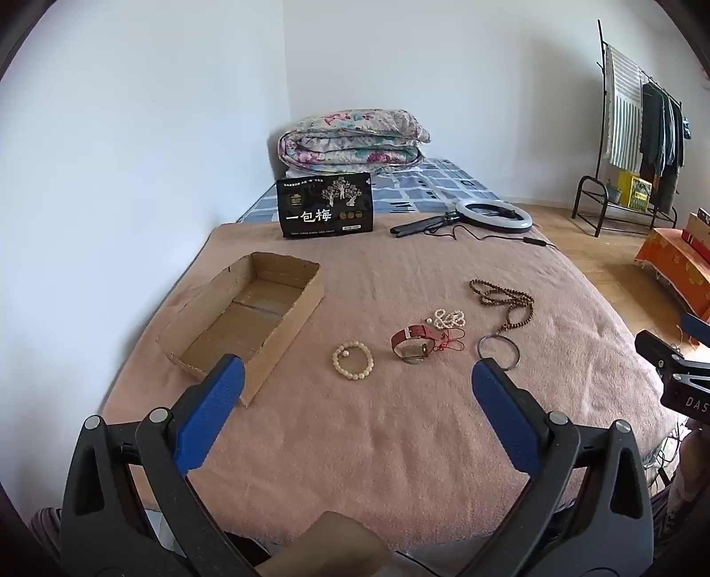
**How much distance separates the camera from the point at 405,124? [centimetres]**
110.6 centimetres

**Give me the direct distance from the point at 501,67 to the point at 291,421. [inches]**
83.8 inches

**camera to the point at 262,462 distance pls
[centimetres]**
24.6 centimetres

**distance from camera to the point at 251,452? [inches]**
10.1 inches

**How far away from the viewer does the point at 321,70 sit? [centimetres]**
131.0 centimetres

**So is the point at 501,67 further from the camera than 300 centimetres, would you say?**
No

